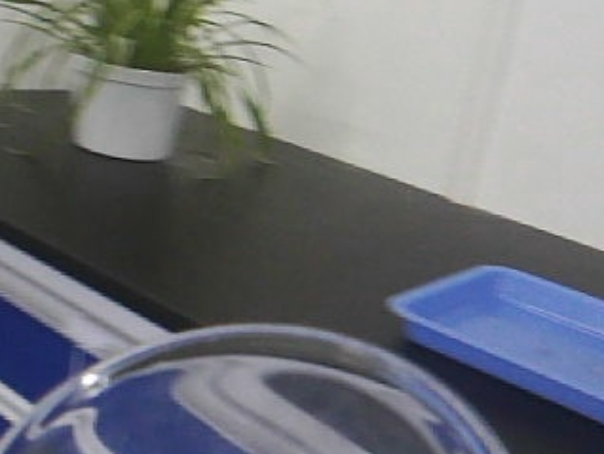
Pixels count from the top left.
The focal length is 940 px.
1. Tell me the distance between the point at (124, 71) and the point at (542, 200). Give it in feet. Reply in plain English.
Measured point to point, the point at (124, 71) and the point at (542, 200) are 2.1 feet apart.
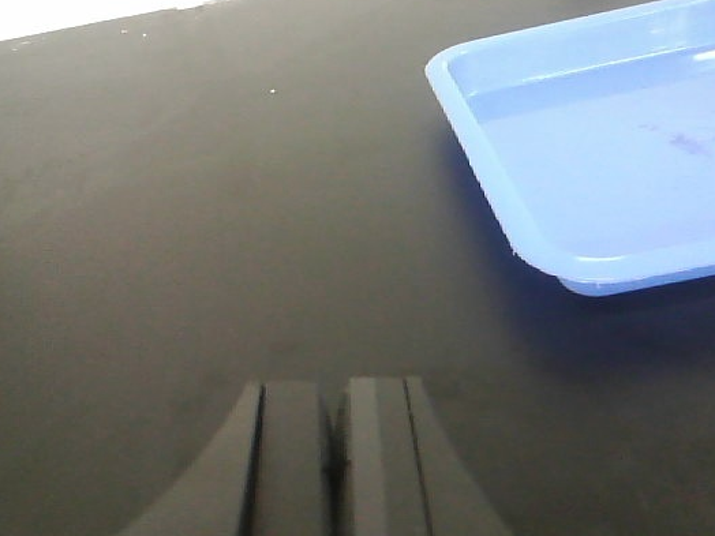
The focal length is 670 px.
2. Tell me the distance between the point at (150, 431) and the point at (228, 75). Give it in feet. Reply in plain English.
Measured point to point, the point at (150, 431) and the point at (228, 75) are 1.3 feet apart.
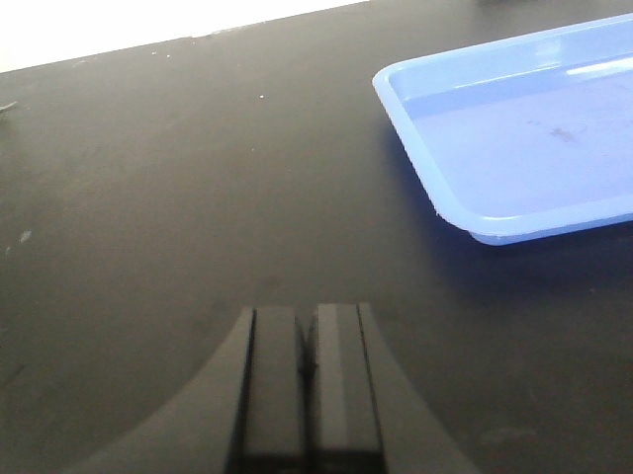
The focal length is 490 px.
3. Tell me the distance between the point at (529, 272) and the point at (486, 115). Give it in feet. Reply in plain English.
Measured point to point, the point at (529, 272) and the point at (486, 115) are 0.6 feet apart.
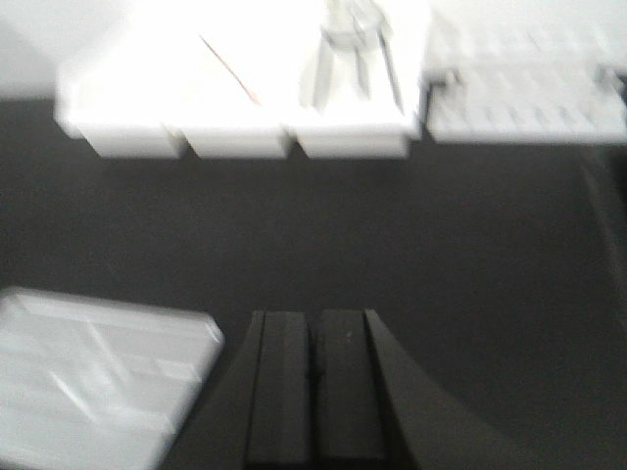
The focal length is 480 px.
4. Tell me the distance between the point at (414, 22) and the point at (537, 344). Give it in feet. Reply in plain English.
Measured point to point, the point at (414, 22) and the point at (537, 344) are 1.5 feet apart.
